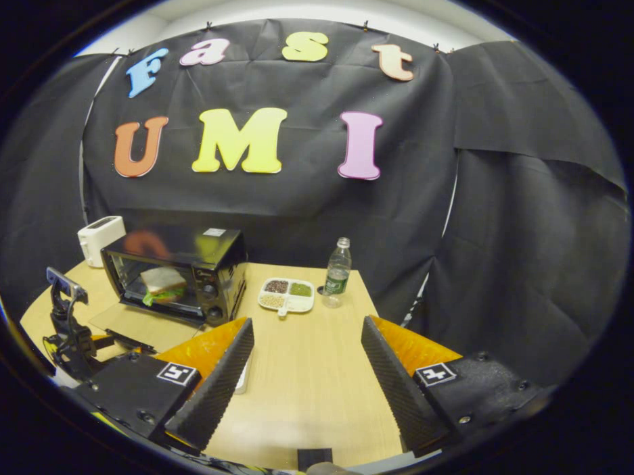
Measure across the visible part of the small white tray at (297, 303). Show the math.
True size: about 16.5 cm
Edge pixels: (259, 294), (313, 302)
Size in the image = sqrt((313 - 259)^2 + (302 - 294)^2) = 55 px
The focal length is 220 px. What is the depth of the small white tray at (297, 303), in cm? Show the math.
Distance = focal length * true size / size in the image = 220 * 16.5 / 55 = 66.0 cm
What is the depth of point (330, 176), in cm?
77.8
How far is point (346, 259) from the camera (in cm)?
56.2
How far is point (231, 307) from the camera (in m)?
0.476
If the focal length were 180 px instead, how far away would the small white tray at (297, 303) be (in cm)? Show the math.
Distance = focal length * true size / size in the image = 180 * 16.5 / 55 = 54.0 cm
